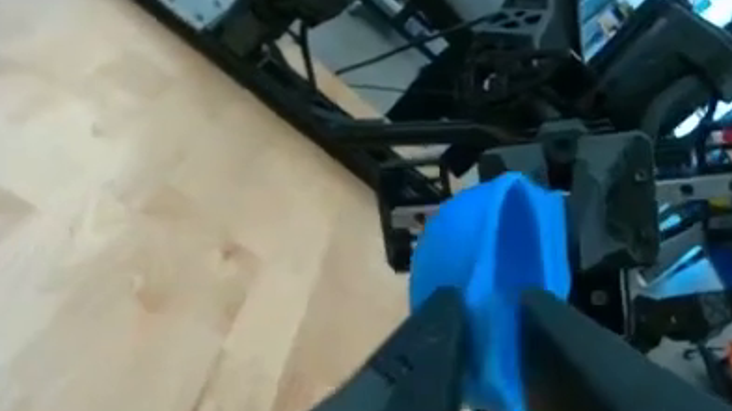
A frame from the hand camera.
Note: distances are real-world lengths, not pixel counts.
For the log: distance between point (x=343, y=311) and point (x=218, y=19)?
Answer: 32.5 cm.
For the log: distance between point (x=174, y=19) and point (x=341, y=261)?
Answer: 28.8 cm.
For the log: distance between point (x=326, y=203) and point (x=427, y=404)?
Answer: 53.4 cm.
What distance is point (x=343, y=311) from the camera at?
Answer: 50.7 cm.
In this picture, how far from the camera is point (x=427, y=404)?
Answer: 6.3 cm.
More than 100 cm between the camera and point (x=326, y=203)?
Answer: No.
